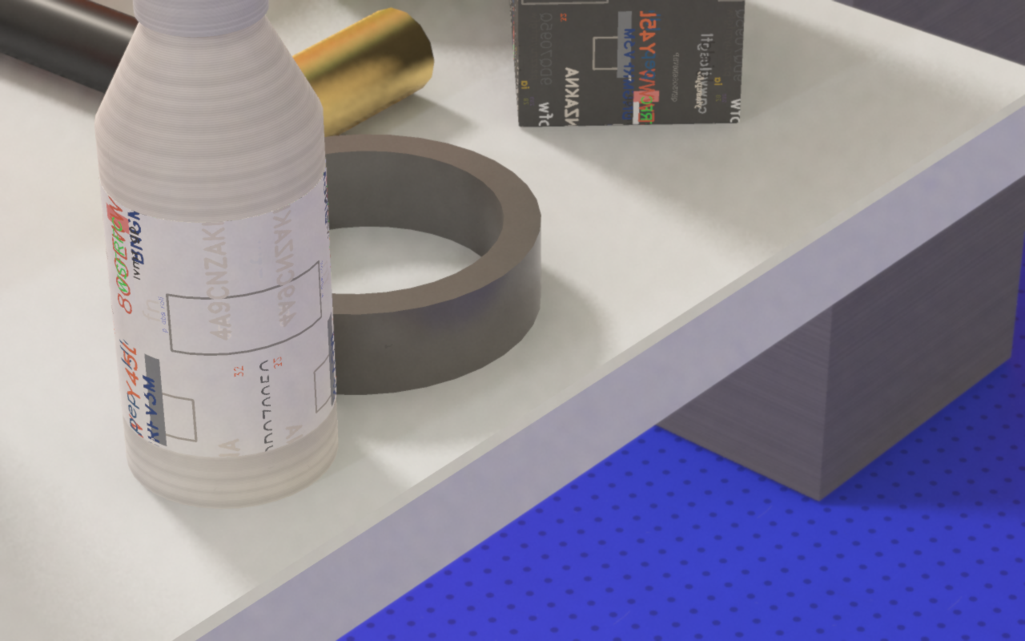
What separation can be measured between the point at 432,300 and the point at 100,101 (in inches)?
7.50

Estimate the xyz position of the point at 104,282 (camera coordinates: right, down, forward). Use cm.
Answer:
(-11.1, -1.0, 73.2)

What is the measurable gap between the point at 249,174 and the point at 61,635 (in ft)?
0.364

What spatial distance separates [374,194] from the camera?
29.59 inches

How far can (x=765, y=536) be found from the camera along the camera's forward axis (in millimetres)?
2122

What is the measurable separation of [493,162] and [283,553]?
6.11 inches

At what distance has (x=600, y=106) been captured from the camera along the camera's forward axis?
804mm

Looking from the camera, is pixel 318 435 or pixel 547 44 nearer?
pixel 318 435

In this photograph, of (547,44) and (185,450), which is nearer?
(185,450)

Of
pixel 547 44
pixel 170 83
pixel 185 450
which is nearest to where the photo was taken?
pixel 170 83

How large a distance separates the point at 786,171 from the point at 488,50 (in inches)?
4.66

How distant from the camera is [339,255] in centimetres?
74.4

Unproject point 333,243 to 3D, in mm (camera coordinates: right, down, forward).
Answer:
(-50, -21, 750)

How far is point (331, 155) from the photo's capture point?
2.440ft

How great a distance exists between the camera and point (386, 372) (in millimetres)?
682

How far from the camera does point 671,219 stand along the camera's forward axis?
76.0 cm

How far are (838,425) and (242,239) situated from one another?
1.565 m

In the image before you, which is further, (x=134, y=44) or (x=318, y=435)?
(x=318, y=435)

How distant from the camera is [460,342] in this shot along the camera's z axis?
27.00 inches

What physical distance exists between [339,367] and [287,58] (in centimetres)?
10.1

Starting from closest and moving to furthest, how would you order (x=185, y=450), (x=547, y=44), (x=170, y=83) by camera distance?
(x=170, y=83), (x=185, y=450), (x=547, y=44)

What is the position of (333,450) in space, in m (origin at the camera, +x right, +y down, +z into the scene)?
(-0.044, 0.032, 0.658)

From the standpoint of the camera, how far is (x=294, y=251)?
2.019 feet
